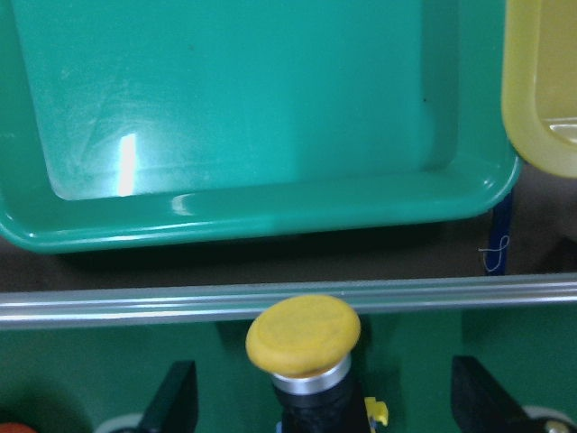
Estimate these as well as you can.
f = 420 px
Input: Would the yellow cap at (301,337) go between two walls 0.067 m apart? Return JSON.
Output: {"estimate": true}
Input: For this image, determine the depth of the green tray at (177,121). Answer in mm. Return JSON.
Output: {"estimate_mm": 208}
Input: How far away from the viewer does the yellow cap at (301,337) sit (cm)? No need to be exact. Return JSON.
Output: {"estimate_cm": 14}
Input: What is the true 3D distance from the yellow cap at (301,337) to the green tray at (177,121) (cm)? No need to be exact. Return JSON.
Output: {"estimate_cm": 13}
